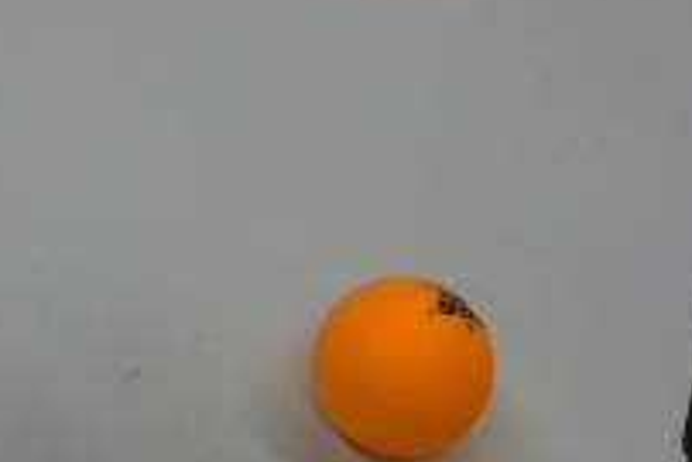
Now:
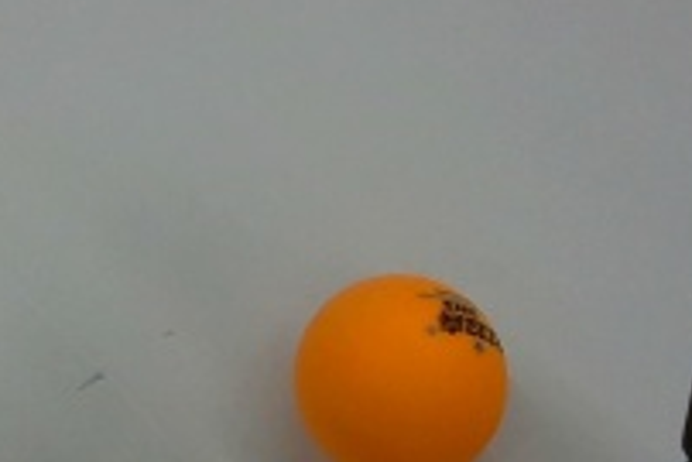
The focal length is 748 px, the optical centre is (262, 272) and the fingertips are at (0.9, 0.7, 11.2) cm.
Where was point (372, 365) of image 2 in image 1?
[381, 342]
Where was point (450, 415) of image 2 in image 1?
[446, 384]
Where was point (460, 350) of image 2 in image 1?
[455, 329]
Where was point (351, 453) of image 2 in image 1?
[362, 421]
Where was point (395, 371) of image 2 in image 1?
[401, 346]
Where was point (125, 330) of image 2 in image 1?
[155, 334]
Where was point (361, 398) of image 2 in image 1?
[372, 370]
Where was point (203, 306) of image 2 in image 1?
[223, 314]
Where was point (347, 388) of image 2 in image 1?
[357, 364]
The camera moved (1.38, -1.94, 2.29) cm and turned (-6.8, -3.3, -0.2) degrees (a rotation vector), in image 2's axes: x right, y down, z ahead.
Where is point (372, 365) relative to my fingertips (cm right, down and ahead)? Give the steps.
In image 1: (381, 342)
Lens distortion: small
Without the rotation = (381, 342) rotated by (6.8, 3.3, 0.2) degrees = (425, 254)
Disparity in y = 254 − 365 = -111 px
Pixels from centre = 254 − 272 = -18 px
Depth = (focal length × move down − pixels from centre × move ahead) ÷ disparity = (748 × (-1.94) − (-18) × 2.29) ÷ (-111) = (-1451.12 − (-41.22)) ÷ (-111) = -1409.9 ÷ (-111) = 12.7 cm
Right of the camera = (x − centre x) × depth ÷ focal length = (372 − 262) × 12.7 ÷ 748 = 1.9 cm
Down from the camera = (y − centre y) × depth ÷ focal length = (365 − 272) × 12.7 ÷ 748 = 1.6 cm
From the fingertips = (right, down, depth) − fingertips = (1.9, 1.6, 12.7) − (0.9, 0.7, 11.2) = (1.0, 0.9, 1.5) cm
If I closed now, would that point be between the fingertips? maybe
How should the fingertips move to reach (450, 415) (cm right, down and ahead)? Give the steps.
In image 1: (446, 384)
Lens distortion: small
Without the rotation = (446, 384) rotated by (6.8, 3.3, 0.2) degrees = (490, 296)
Disparity in y = 296 − 415 = -119 px
Pixels from centre = 296 − 272 = 24 px
Depth = (focal length × move down − pixels from centre × move ahead) ÷ disparity = (748 × (-1.94) − 24 × 2.29) ÷ (-119) = (-1451.12 − 54.96) ÷ (-119) = -1506.08 ÷ (-119) = 12.7 cm
Right of the camera = (x − centre x) × depth ÷ focal length = (450 − 262) × 12.7 ÷ 748 = 3.2 cm
Down from the camera = (y − centre y) × depth ÷ focal length = (415 − 272) × 12.7 ÷ 748 = 2.4 cm
From the fingertips = (right, down, depth) − fingertips = (3.2, 2.4, 12.7) − (0.9, 0.7, 11.2) = (2.3, 1.7, 1.5) cm
If I closed now, would that point be between the fingertips? no
